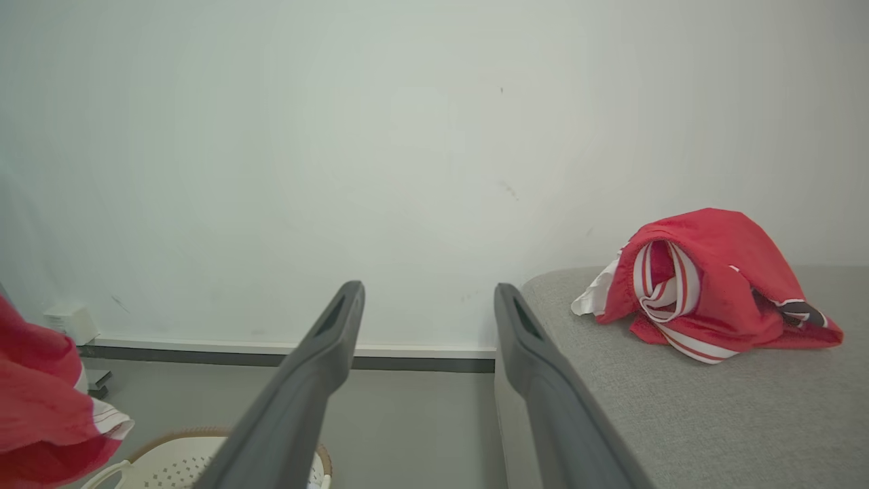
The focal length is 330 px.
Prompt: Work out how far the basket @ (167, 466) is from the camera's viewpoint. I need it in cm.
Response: 47.0 cm

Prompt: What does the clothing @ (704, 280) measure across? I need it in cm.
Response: 13.9 cm

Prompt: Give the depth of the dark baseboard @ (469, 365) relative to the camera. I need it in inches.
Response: 30.5 in

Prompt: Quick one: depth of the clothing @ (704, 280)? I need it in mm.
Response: 266 mm

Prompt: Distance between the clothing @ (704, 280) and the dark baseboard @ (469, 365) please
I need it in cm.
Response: 56.8 cm

